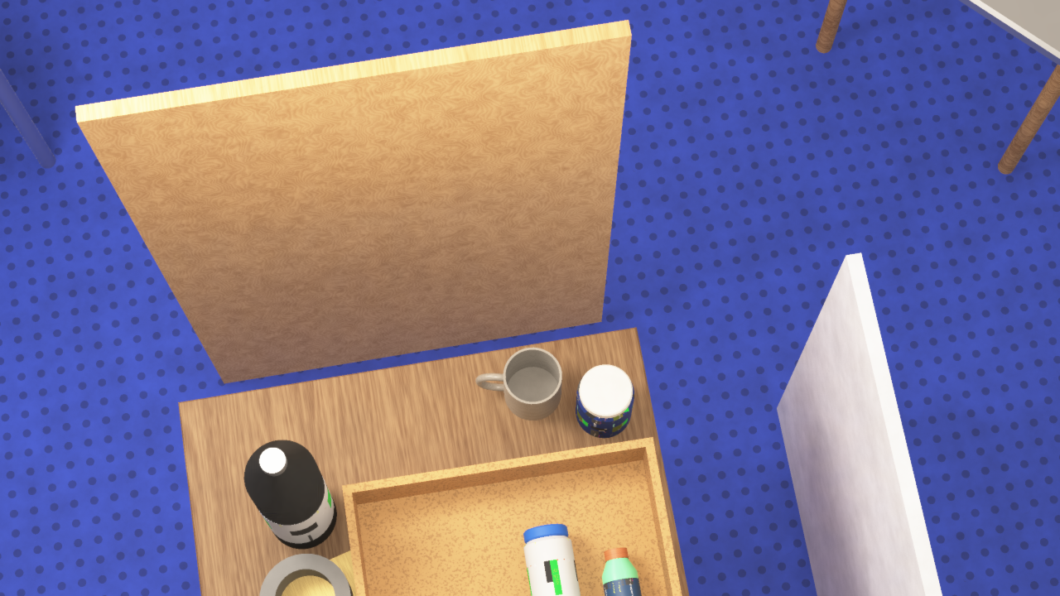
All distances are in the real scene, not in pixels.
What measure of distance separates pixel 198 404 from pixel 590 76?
702 millimetres

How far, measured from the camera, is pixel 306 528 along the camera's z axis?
2431 millimetres

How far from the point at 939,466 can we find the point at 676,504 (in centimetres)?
43.7

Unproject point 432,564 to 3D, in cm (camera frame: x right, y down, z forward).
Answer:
(-12.5, 34.3, 252.9)

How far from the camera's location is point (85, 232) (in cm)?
335.0

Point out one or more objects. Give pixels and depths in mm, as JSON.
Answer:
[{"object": "mug", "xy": [528, 383], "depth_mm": 2602}, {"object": "bottle", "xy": [291, 493], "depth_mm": 2300}]

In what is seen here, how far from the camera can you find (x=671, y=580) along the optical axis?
8.034ft

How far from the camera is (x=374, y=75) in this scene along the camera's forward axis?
223.7cm

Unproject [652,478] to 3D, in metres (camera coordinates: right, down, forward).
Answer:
(0.155, 0.228, 2.489)

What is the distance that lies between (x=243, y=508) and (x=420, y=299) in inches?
22.77

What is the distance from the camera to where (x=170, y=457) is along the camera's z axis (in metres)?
3.228

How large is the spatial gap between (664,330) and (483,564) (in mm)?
866

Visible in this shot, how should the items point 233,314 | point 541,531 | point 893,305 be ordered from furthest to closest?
point 893,305 > point 233,314 > point 541,531

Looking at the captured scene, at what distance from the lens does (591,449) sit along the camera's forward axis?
250.1cm

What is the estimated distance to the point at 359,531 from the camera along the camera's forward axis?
252.7 cm

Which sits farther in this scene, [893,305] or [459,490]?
[893,305]

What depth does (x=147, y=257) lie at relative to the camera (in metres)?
3.336

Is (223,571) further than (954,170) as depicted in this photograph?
No
